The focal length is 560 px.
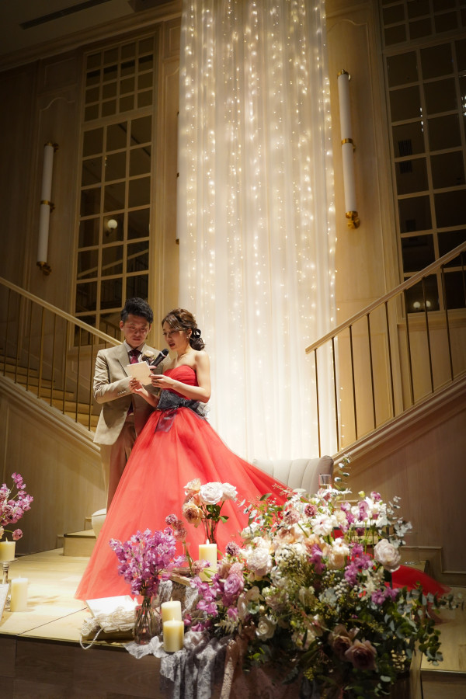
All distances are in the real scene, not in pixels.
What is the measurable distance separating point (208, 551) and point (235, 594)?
13.2 inches

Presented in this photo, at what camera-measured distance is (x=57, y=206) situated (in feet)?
20.8

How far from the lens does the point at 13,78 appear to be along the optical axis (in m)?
6.83

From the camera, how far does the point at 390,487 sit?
3729 mm

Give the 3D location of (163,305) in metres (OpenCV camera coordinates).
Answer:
(-0.70, -0.44, 5.62)

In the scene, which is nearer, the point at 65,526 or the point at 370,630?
the point at 370,630

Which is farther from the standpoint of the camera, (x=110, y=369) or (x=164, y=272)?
(x=164, y=272)

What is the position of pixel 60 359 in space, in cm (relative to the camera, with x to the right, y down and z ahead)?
(-185, 10, 598)

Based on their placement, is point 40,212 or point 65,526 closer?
point 65,526

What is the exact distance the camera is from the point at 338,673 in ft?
4.75

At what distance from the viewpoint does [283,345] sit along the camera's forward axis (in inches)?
183

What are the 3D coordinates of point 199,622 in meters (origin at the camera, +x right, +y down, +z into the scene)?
(-0.11, 0.88, 1.80)

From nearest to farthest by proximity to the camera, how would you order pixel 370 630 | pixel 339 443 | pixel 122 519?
pixel 370 630
pixel 122 519
pixel 339 443

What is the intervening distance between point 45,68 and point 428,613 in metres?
6.96

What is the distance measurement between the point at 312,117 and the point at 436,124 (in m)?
1.19

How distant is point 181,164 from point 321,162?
133 centimetres

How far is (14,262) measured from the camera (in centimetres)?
637

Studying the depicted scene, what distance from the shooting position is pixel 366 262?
5047 millimetres

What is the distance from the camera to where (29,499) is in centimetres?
270

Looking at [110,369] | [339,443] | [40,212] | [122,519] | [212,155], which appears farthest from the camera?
[40,212]

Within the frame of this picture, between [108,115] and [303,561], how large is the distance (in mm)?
6054

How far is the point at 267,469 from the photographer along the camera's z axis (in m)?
3.76

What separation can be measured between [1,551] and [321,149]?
3895mm
